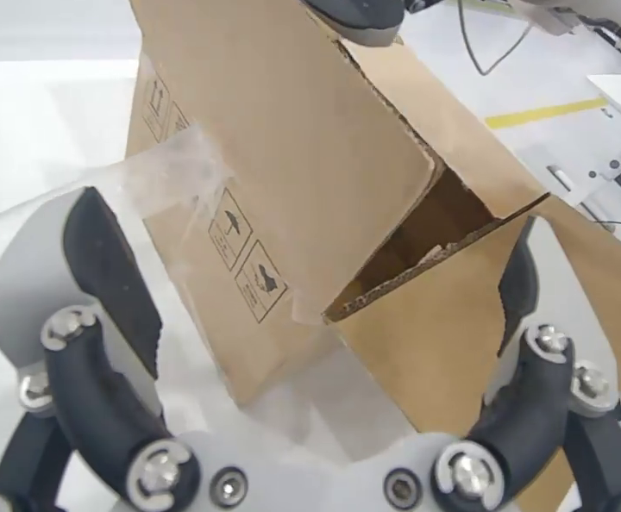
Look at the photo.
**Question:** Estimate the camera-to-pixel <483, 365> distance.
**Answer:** 216 millimetres

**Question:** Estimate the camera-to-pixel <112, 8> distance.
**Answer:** 1544 millimetres

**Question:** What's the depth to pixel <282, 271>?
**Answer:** 218 millimetres

